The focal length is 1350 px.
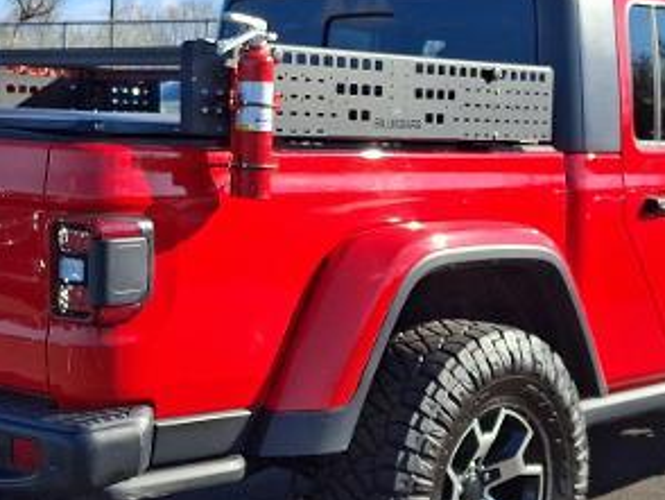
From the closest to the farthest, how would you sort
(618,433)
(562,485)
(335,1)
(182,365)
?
1. (182,365)
2. (562,485)
3. (335,1)
4. (618,433)

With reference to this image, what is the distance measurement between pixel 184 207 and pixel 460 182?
3.13 feet

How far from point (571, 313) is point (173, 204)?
1.47 meters

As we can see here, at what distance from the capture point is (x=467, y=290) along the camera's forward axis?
4031 millimetres

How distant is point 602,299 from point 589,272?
0.12m

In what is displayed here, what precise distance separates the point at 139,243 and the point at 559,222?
156cm

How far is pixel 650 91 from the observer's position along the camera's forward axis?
453 cm

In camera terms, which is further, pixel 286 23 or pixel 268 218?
pixel 286 23

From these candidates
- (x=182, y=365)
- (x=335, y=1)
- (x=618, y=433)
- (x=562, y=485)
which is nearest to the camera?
(x=182, y=365)

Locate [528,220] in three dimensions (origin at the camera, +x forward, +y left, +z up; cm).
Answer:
(398, -58, 9)

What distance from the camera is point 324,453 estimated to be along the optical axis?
337 centimetres

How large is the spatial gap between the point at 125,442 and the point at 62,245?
47 cm

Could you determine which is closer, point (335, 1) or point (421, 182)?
point (421, 182)

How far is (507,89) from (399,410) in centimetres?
106

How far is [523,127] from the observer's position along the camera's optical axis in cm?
404

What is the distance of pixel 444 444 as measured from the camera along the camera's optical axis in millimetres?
3514

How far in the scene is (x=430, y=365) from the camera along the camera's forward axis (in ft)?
11.6

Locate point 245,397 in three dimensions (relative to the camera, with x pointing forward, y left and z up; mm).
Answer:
(3343, 216, -365)

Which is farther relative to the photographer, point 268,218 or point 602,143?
point 602,143

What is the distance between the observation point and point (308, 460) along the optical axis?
3.54 metres

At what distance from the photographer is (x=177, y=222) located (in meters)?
3.11

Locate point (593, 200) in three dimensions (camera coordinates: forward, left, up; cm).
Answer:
(419, -81, 15)

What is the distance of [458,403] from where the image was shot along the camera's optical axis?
3.53 meters
